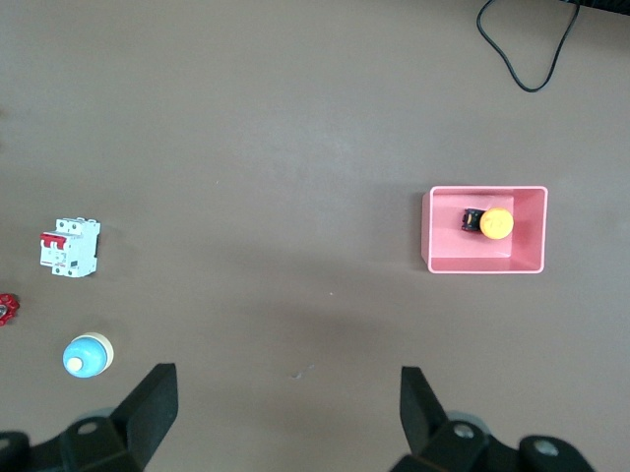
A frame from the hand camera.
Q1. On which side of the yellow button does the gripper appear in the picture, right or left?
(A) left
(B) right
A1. A

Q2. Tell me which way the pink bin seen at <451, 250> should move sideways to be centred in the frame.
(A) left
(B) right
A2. A

